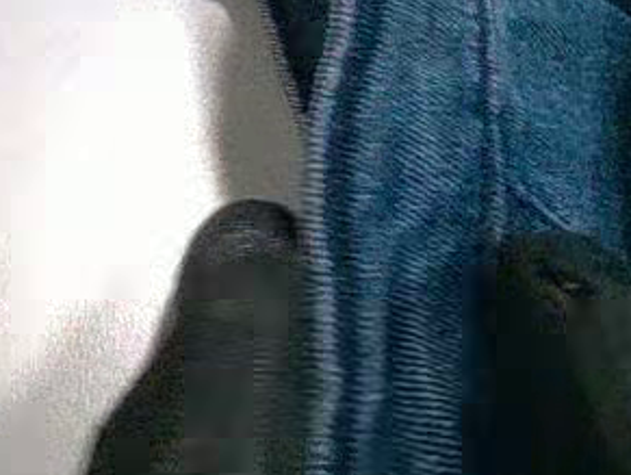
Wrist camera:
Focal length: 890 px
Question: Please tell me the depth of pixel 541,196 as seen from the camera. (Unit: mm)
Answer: About 110 millimeters.

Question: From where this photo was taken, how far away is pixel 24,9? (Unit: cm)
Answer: About 11.9 centimeters.

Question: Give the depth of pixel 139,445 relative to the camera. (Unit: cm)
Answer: About 6.4 centimeters.

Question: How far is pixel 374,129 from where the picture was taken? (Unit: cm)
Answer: About 9.7 centimeters.

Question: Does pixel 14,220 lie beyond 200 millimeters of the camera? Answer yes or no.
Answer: No.

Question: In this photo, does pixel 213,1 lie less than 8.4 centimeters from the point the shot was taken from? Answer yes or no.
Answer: No.

